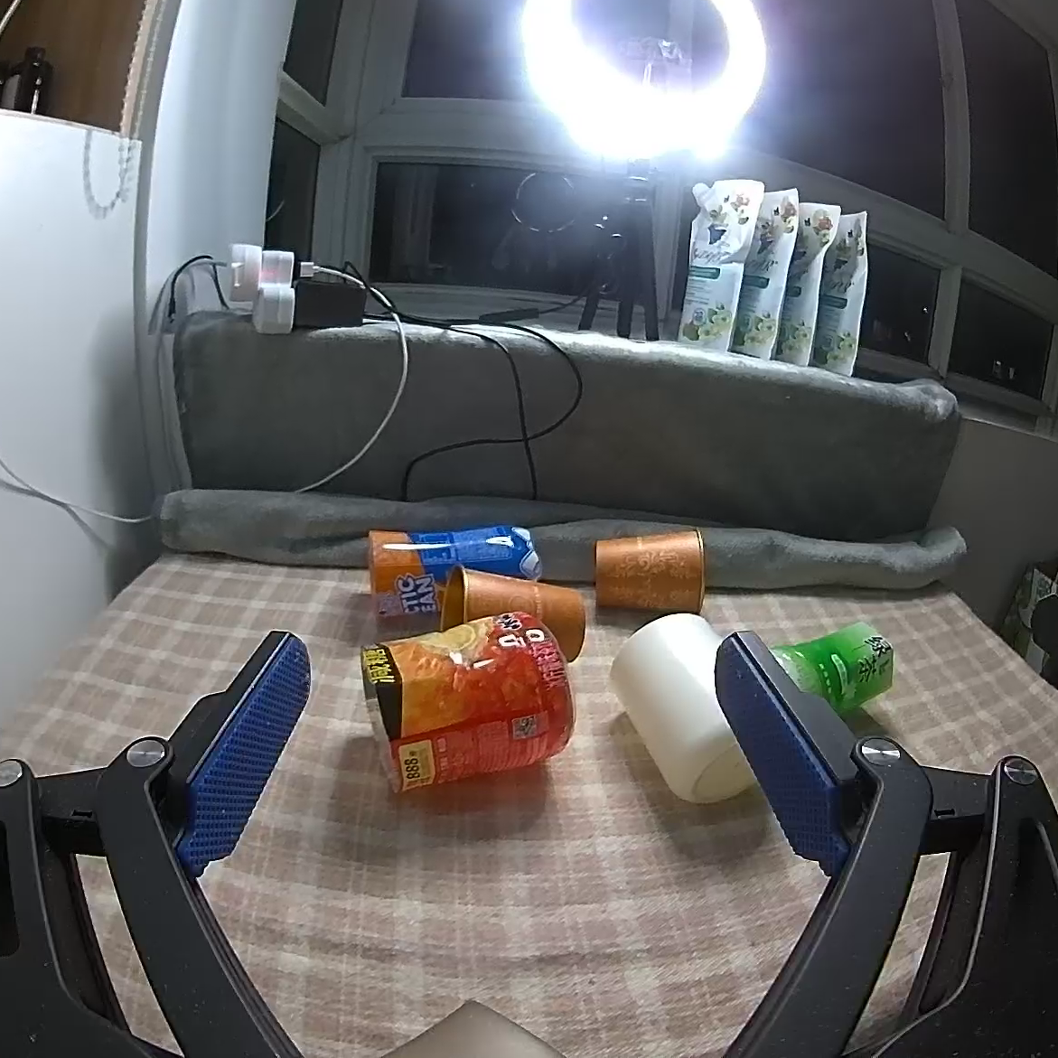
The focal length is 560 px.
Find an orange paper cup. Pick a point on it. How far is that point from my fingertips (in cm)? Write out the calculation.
Where the fingertips would meet: at (512, 630), depth ≈ 13.1 cm
Orange paper cup: at (640, 570), depth ≈ 41.9 cm
Ahead = object depth - fingertip depth = 41.9 - 13.1 = 28.8 cm
Right of the fingertips ≈ 9.8 cm
Down from the fingertips ≈ 3.1 cm
Total distance = sqrt(ahead^2 + right^2 + down^2) = sqrt(28.8^2 + 9.8^2 + 3.1^2) = 30.6 cm
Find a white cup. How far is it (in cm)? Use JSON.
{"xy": [660, 676], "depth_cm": 28.5}
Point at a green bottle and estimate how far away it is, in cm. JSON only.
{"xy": [846, 668], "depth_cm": 29.3}
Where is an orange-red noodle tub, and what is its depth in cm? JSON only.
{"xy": [479, 697], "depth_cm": 24.7}
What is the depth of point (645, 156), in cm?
50.3
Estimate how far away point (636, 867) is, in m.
0.22
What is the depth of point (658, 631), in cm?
30.8
